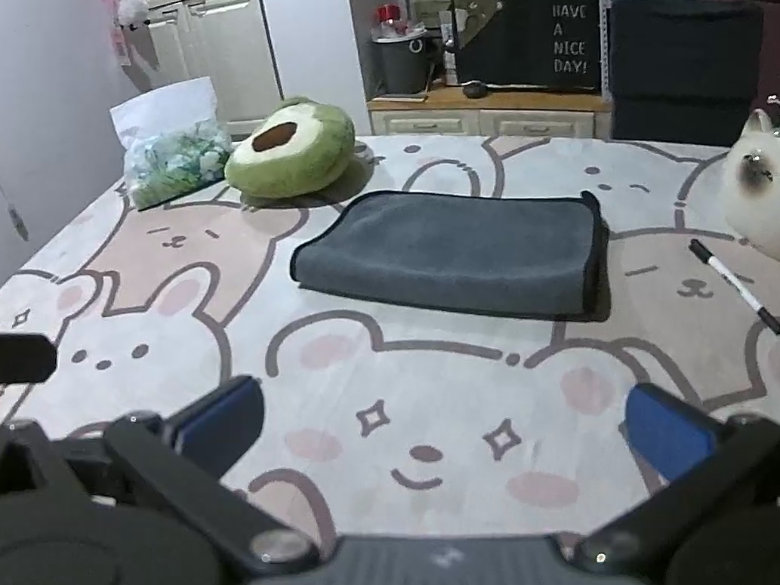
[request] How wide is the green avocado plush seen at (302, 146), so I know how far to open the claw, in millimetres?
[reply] Around 164 millimetres
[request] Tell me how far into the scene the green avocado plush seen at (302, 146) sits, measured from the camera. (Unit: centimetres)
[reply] Around 66.3 centimetres
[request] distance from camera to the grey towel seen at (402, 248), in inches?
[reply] Around 22.6 inches
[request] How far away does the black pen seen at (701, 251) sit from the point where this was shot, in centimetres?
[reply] Around 53.0 centimetres
